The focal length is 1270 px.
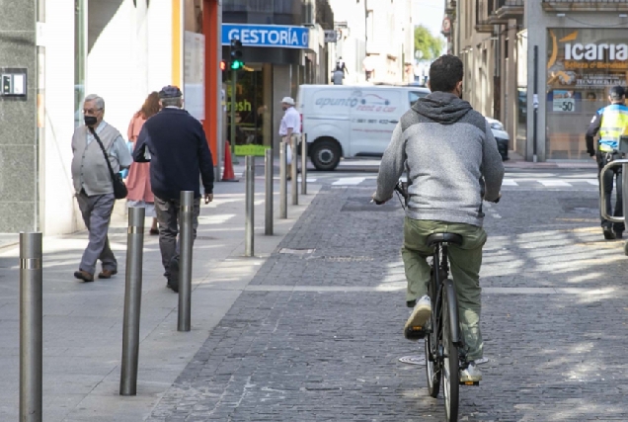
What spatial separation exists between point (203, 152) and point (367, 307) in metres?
1.95

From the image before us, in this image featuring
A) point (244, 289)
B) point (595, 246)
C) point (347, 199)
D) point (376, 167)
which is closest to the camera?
point (244, 289)

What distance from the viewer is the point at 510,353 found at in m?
7.89

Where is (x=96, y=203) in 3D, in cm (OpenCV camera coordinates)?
(-187, -7, 1089)

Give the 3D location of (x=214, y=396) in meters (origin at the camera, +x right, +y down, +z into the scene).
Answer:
(-0.52, 0.97, 6.65)

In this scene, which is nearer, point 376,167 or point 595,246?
point 595,246

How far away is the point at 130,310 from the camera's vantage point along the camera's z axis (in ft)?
21.5

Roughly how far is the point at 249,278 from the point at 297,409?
5.12 metres

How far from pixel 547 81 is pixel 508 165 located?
142 inches

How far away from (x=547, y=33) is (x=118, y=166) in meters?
27.0

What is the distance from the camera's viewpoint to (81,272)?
35.5 ft

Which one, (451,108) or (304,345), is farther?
(304,345)

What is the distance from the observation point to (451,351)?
5.88m

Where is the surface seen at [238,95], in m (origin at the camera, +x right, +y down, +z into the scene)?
(-2.46, -3.76, 41.22)

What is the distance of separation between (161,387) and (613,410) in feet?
7.82

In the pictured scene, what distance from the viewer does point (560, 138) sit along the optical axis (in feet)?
119

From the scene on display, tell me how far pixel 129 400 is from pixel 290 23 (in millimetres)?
35256

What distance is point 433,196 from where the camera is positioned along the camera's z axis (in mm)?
6145

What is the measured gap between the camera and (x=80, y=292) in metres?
10.3

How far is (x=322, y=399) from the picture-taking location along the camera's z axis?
6.57 meters

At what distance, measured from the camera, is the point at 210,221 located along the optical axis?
16844 mm

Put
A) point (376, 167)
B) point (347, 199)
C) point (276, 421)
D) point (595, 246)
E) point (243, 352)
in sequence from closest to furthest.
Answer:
1. point (276, 421)
2. point (243, 352)
3. point (595, 246)
4. point (347, 199)
5. point (376, 167)

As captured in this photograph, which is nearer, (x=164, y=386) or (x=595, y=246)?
(x=164, y=386)
